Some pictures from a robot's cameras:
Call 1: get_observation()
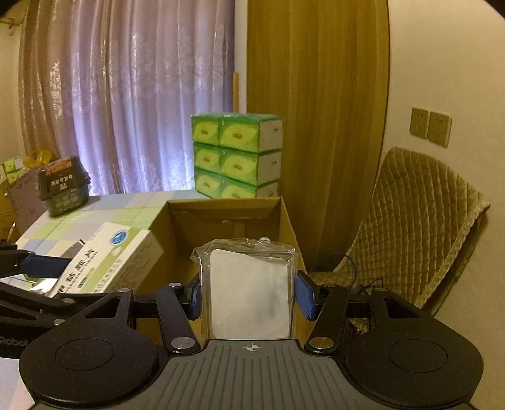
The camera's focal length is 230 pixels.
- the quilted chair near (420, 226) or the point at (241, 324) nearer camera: The point at (241, 324)
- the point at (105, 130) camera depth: 129 cm
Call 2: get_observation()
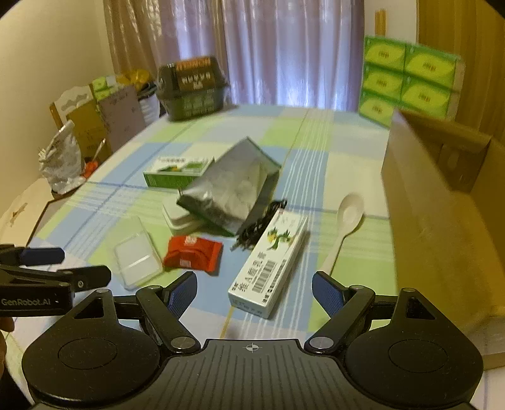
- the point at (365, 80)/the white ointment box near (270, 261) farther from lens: The point at (365, 80)
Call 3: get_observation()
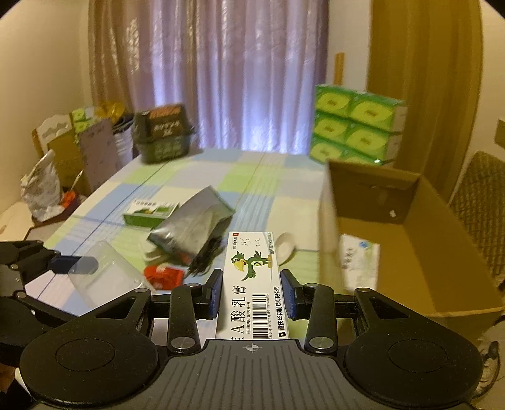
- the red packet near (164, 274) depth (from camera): 33 cm
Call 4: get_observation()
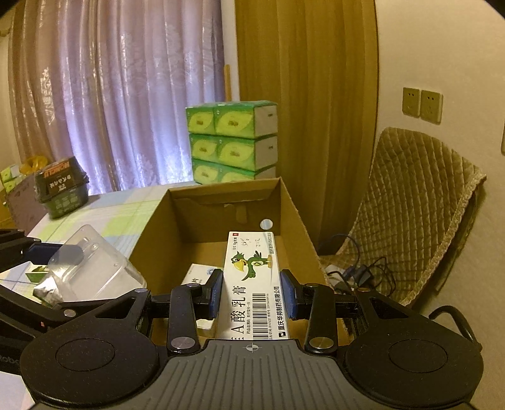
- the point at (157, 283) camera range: 32 cm
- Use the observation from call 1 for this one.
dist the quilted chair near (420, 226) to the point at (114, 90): 174 cm
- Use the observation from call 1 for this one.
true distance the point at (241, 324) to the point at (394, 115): 84 cm
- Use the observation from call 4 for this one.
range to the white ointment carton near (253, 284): 13 cm
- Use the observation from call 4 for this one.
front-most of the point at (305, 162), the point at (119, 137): The point at (305, 162)
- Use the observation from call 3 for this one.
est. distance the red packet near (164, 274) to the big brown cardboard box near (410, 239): 47 cm
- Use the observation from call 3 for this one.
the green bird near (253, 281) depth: 14 cm
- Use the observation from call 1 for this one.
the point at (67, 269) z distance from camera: 15 cm
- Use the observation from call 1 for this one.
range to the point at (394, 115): 65 cm
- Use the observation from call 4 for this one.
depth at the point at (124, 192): 73 cm
